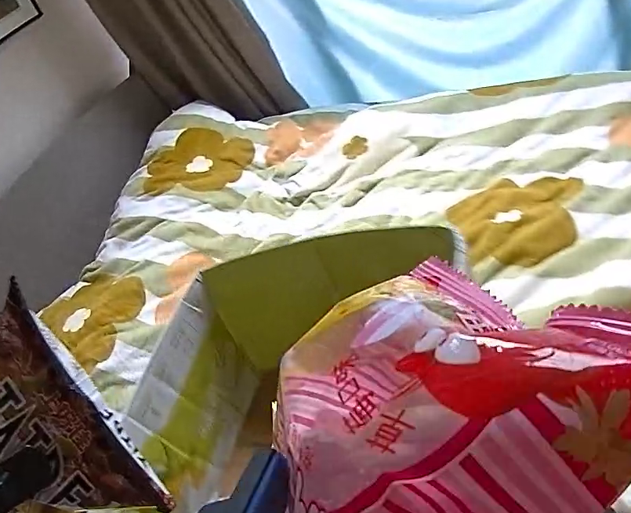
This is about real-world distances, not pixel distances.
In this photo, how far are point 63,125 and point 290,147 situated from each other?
2.401 ft

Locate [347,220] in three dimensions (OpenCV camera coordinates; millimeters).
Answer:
(63, -73, 964)

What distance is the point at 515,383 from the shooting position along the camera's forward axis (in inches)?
2.51

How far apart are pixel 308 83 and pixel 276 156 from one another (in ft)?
1.565

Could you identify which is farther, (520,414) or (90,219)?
(90,219)

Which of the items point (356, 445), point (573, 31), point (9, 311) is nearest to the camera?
point (356, 445)

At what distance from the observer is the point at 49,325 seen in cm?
97.5

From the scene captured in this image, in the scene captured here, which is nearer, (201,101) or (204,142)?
(204,142)

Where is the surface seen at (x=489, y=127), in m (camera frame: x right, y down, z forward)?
(0.363, -0.291, 0.972)

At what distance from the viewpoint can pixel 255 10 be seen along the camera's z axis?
1.446 m

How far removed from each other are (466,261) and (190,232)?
86.2cm

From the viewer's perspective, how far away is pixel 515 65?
1.279 m

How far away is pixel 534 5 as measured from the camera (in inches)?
44.55

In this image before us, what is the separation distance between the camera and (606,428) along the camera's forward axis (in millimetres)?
57

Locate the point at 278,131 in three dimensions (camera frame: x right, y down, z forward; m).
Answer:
(-0.112, -0.356, 1.336)

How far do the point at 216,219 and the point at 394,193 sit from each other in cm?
41.8

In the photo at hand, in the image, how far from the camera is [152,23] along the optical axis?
4.464ft

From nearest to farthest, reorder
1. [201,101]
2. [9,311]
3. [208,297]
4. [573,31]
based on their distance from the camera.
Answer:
[9,311] → [208,297] → [573,31] → [201,101]

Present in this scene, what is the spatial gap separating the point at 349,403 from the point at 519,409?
3.7 centimetres

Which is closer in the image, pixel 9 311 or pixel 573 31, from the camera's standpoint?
pixel 9 311

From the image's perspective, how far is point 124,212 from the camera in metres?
1.188

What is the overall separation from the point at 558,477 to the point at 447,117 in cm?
108.8

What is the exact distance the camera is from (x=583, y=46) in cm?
114.7
